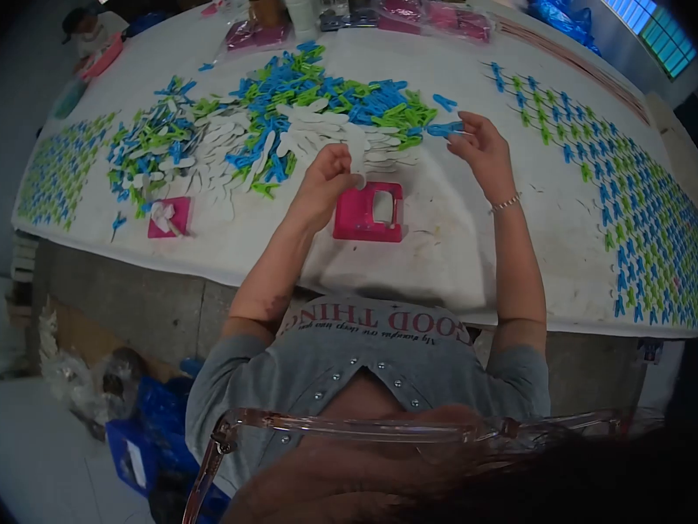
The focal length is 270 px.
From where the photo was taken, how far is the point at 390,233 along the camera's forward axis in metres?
0.441

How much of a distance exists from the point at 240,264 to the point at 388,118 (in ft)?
1.353

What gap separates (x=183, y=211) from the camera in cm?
50.4

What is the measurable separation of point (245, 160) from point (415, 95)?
37.7 centimetres

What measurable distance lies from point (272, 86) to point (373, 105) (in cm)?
22.1

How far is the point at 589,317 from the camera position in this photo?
15.86 inches

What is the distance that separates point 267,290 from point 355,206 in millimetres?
192

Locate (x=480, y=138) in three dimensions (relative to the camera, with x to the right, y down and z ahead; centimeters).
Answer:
(18.3, -17.2, 31.3)

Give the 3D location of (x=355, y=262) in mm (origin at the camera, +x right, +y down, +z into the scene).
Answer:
(11, 1, 449)

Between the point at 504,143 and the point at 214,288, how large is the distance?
134.6 centimetres

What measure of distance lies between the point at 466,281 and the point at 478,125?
0.260m

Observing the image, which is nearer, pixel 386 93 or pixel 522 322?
pixel 522 322

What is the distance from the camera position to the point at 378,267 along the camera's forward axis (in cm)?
44.7

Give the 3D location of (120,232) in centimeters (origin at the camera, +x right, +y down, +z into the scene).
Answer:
(-60.9, -8.3, 52.2)

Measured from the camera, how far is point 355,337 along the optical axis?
277 mm

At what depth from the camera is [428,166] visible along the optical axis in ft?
1.546

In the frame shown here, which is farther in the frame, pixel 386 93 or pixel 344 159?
pixel 386 93

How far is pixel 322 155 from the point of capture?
1.103 ft

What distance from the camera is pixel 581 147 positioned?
1.457ft

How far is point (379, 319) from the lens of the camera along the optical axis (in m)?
0.302
